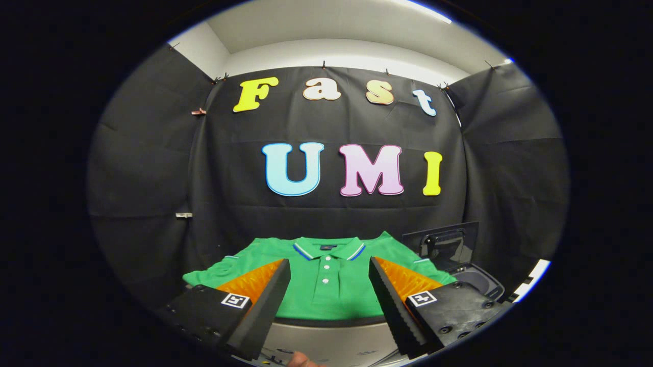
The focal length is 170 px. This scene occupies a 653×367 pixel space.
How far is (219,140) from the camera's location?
844mm

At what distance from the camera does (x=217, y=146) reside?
2.765 ft

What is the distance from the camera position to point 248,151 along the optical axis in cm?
85.8

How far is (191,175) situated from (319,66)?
1261 millimetres

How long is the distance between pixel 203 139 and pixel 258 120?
16.98 inches

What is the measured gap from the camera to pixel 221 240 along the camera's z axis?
0.840m

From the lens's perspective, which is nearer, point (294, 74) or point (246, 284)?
point (246, 284)

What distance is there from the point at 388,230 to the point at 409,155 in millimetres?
541

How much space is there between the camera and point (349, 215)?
0.915 metres

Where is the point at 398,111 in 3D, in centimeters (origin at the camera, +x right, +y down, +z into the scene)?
(45.4, -60.4, 92.7)

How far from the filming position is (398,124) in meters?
0.926

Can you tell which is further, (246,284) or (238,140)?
(238,140)

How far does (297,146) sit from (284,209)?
401mm

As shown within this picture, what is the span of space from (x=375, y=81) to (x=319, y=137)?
0.671 metres

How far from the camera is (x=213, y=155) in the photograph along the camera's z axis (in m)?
0.841

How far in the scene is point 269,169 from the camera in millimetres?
865

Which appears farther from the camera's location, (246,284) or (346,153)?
(346,153)

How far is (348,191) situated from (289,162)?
0.372 metres

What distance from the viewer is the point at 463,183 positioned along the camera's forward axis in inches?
37.09

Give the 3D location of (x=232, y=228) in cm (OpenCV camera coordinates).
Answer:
(-58.1, 25.6, 84.9)

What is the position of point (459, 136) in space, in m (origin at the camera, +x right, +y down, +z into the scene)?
(1.005, -0.480, 0.944)
